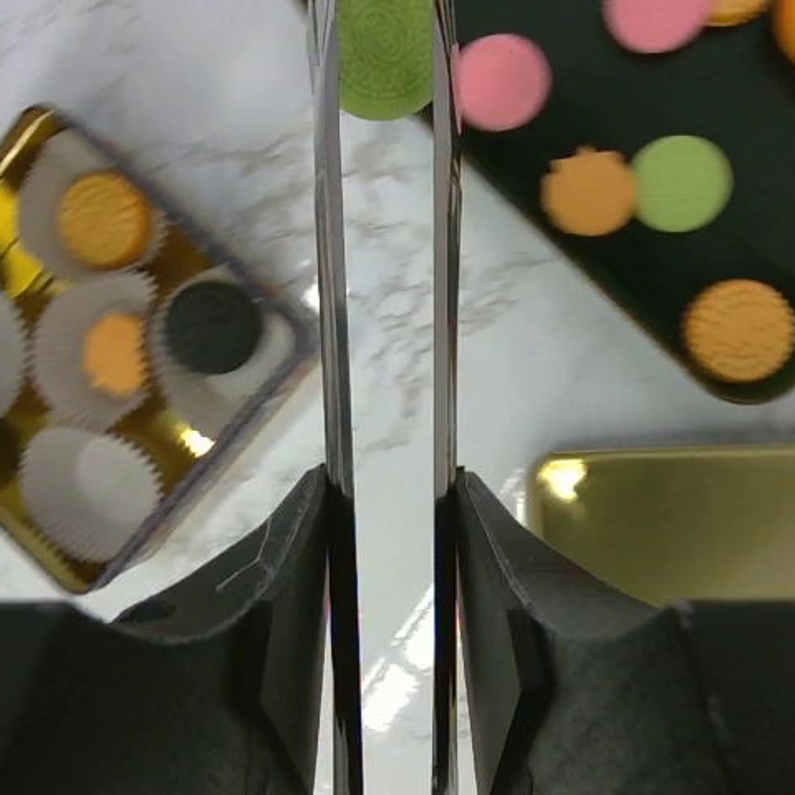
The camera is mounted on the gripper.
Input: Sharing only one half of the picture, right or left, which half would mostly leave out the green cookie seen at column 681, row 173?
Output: left
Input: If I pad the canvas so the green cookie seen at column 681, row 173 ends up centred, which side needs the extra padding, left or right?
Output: right
